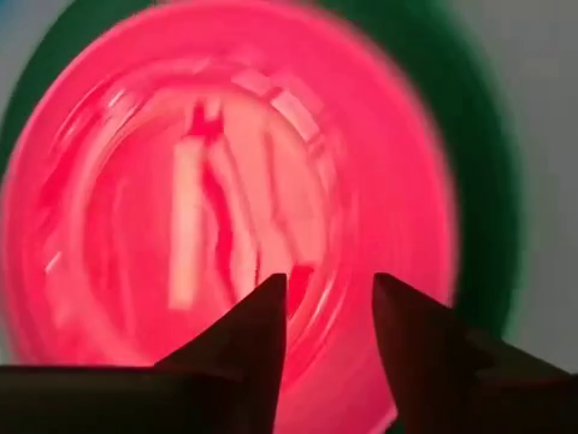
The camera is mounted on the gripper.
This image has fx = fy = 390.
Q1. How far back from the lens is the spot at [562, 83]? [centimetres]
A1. around 14.5cm

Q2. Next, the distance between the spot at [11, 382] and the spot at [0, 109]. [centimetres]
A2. around 28.5cm

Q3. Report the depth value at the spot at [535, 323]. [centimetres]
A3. around 13.6cm

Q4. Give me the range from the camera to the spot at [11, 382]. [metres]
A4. around 0.035m

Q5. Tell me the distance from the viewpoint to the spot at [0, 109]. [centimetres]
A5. around 25.3cm

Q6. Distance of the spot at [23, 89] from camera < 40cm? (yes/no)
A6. yes

